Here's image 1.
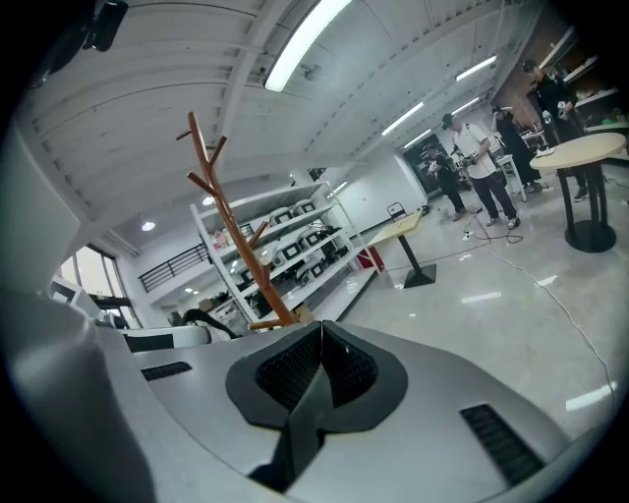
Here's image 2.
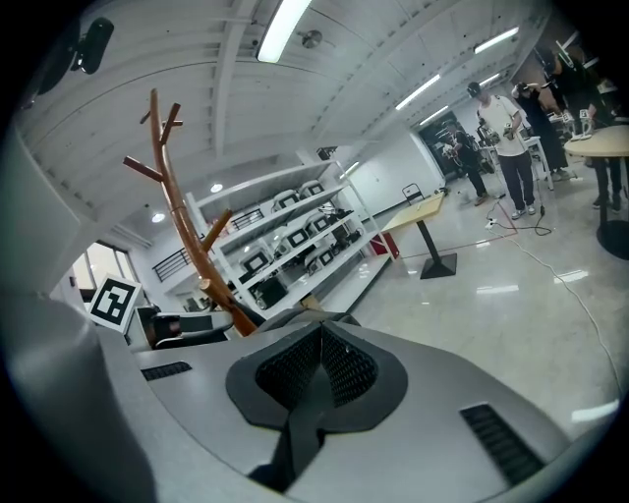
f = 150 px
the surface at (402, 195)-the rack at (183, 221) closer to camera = the rack at (183, 221)
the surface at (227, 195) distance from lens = 1.24 m
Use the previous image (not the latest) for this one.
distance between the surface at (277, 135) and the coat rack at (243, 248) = 2.60 m
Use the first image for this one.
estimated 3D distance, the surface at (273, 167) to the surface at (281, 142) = 0.47 m
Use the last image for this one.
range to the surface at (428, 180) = 3.75 m
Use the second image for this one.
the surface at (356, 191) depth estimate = 2.09 m
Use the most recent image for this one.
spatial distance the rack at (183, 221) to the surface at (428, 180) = 5.44 m
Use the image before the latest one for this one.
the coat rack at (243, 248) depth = 0.34 m
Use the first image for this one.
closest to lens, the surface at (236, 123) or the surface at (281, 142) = the surface at (236, 123)
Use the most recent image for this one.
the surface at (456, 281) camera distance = 1.10 m
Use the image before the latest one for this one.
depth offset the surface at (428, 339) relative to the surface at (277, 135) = -1.16 m
